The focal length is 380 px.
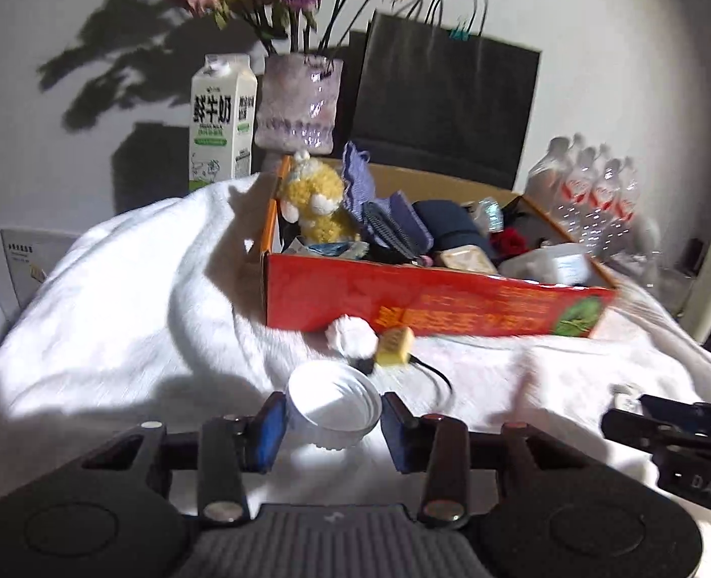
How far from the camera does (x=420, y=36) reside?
435mm

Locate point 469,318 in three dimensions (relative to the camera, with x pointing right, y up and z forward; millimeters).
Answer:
(91, -23, 292)

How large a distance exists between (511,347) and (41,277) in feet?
3.582

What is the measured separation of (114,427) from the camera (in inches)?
6.78

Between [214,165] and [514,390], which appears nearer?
[514,390]

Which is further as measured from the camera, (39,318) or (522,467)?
(39,318)

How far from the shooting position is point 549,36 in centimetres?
47.2

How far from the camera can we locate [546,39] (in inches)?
18.75

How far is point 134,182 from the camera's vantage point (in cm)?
65.6

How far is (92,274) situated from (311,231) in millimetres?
187

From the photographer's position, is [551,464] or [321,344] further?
[321,344]

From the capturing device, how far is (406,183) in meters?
0.442

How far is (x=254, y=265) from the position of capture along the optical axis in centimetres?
33.1

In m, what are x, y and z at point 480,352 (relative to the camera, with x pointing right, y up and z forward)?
(0.104, -0.051, 0.297)

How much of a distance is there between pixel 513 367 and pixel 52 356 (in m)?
0.351

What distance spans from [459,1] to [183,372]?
644 mm

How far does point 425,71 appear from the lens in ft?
1.492

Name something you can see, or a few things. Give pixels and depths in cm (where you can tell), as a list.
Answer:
- yellow plug (395, 344): 27.1 cm
- crumpled white ball (352, 334): 26.7 cm
- white round lid (334, 405)
- white towel (137, 324): 25.0 cm
- milk carton (221, 122): 43.8 cm
